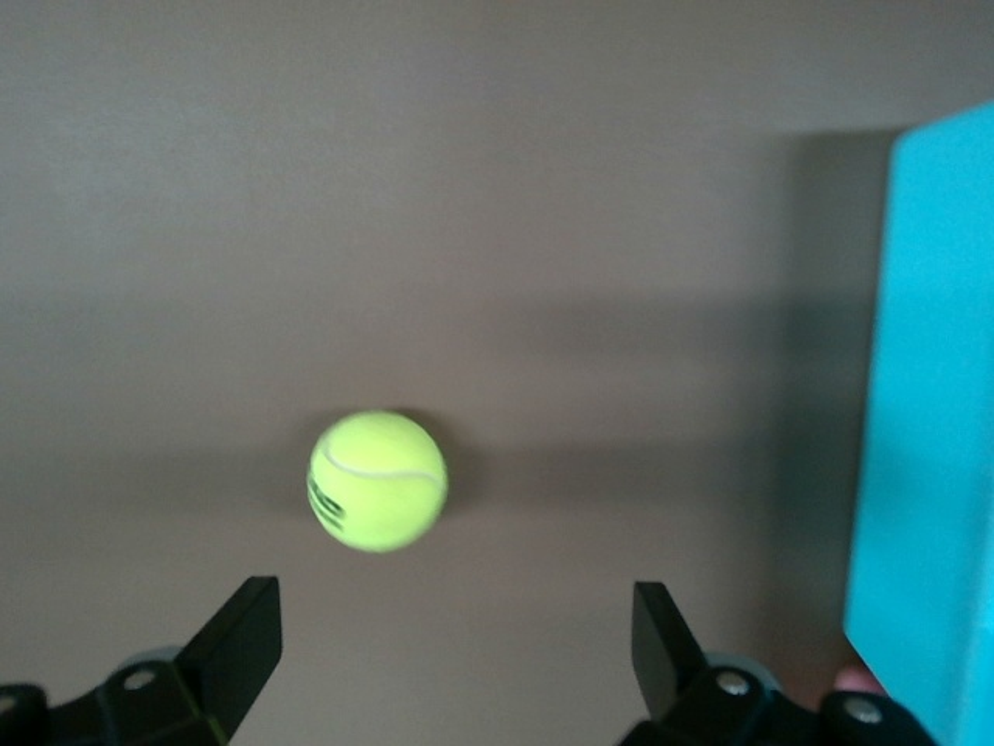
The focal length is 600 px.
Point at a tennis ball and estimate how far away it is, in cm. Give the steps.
Location: (378, 481)
Edges: (377, 411), (377, 550)
Apparent size = 550 - 411 = 139 px
True size ≈ 7.0 cm
Distance = focal length · true size / apparent size = 600 · 7.0 / 139 = 30.2 cm
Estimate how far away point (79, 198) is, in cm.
30.4
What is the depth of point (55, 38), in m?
0.287
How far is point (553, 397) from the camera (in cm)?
34.3
